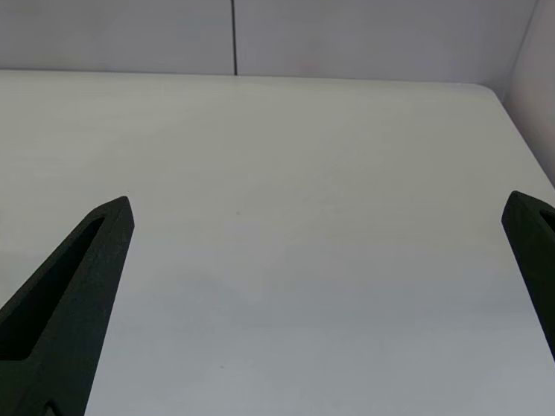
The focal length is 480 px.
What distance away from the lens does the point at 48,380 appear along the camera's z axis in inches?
2.88

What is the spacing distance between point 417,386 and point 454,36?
0.461 m

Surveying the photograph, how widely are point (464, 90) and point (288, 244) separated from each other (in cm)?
37.1

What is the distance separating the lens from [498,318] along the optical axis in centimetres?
35.0

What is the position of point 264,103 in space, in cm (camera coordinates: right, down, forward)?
(-1.6, -12.8, 60.1)

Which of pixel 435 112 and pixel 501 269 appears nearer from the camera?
pixel 501 269

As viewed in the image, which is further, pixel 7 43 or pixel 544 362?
pixel 7 43

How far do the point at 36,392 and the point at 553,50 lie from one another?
61.1 centimetres

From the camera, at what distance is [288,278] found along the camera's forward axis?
38.0 cm

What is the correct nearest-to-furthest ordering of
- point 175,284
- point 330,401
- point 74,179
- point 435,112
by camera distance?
point 330,401 < point 175,284 < point 74,179 < point 435,112

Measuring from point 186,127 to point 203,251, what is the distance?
0.673 feet

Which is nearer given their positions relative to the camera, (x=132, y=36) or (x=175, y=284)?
(x=175, y=284)

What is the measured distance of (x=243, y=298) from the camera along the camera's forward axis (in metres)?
0.365

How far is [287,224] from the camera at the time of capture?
43.0 cm

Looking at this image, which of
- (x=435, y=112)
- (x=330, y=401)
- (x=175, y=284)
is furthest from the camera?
(x=435, y=112)

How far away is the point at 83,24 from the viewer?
622 mm

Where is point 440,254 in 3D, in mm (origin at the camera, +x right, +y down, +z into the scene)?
(136, 40, 401)

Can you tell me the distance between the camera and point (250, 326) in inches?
13.57

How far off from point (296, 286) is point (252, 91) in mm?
334

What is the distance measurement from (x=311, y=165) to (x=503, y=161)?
0.203 meters

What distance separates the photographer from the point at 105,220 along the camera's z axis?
10.7 centimetres

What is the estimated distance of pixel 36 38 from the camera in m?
0.639

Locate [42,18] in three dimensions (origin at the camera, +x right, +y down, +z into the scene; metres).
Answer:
(-0.300, -0.242, 0.621)
